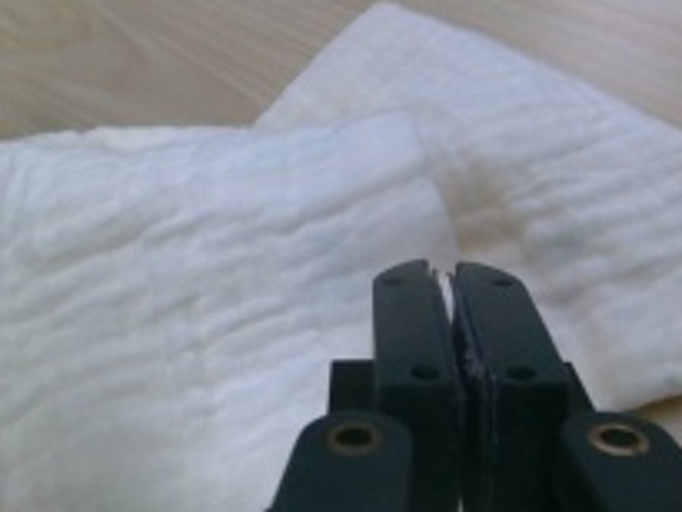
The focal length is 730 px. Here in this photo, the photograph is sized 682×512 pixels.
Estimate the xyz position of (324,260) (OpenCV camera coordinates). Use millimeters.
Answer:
(-3, 1, 148)

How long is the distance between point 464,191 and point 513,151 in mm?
17

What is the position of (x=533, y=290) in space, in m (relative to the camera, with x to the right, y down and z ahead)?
(0.044, 0.008, 0.161)

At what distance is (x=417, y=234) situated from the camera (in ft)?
0.50

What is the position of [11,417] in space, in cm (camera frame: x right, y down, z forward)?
(-6.3, 3.1, 14.1)

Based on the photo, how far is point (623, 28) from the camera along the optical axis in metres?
0.22

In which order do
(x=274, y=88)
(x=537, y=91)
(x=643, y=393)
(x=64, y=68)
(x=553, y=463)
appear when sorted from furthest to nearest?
1. (x=64, y=68)
2. (x=274, y=88)
3. (x=537, y=91)
4. (x=643, y=393)
5. (x=553, y=463)

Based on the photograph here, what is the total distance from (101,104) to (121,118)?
16 mm

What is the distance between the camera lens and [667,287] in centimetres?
14.9

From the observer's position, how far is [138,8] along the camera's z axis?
324mm

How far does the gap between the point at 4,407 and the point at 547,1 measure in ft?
0.66

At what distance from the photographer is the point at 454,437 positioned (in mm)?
77

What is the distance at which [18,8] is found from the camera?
0.36 m

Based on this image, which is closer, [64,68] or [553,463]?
[553,463]

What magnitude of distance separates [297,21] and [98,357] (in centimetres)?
17.5

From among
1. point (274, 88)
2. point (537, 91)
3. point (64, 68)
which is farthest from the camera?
point (64, 68)

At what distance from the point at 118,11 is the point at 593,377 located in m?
0.27

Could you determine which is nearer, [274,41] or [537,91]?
[537,91]

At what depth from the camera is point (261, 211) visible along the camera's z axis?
148mm

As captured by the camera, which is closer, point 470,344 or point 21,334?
point 470,344

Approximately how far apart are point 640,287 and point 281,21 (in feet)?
0.60

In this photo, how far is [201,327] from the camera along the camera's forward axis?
0.14 meters

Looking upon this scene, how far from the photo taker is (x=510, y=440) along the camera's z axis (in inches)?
2.94
